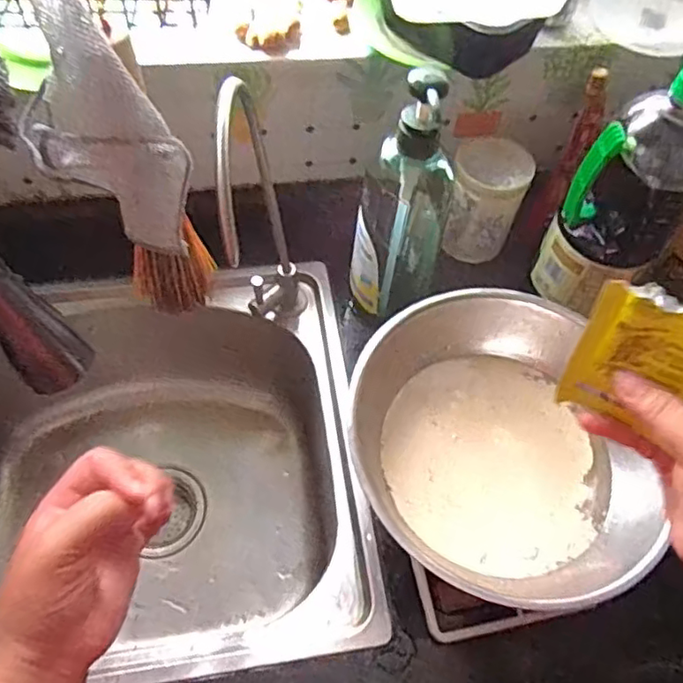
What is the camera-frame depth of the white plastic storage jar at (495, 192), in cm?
70.6
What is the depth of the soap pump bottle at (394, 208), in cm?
56.7
